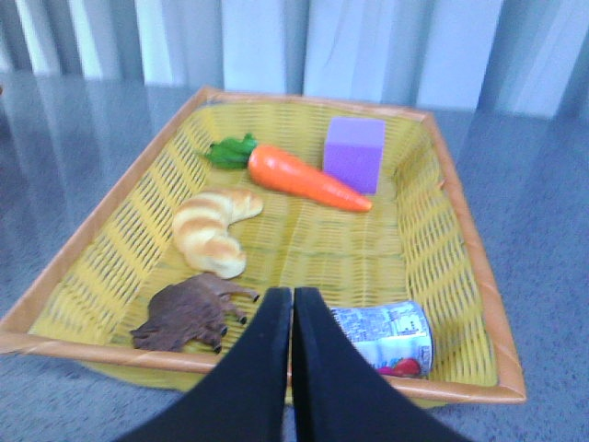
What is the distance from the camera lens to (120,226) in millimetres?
353

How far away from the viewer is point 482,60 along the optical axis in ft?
2.203

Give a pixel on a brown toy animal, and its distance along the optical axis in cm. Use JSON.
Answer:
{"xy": [189, 313], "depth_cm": 31.2}

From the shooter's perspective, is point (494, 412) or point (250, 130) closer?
point (494, 412)

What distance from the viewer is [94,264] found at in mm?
319

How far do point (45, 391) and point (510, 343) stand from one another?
29.6cm

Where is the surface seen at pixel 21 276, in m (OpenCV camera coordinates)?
(-0.228, 0.056, 0.386)

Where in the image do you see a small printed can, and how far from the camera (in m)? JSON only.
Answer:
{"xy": [386, 337], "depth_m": 0.286}

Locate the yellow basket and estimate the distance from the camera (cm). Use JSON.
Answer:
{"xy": [460, 249], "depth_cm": 34.7}

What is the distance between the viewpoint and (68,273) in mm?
294

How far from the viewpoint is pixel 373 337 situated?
0.285 metres

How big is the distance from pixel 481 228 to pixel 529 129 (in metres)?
0.285

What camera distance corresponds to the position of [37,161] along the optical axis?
0.524 m

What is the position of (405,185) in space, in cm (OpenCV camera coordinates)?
(12.4, -2.7, 49.4)

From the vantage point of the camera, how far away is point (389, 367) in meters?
0.284

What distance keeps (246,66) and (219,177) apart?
0.286 metres

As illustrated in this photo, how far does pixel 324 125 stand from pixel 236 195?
17.2 centimetres

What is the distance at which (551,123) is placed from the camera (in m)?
0.688

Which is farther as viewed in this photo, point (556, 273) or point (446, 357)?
point (556, 273)

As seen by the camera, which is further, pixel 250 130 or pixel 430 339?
pixel 250 130
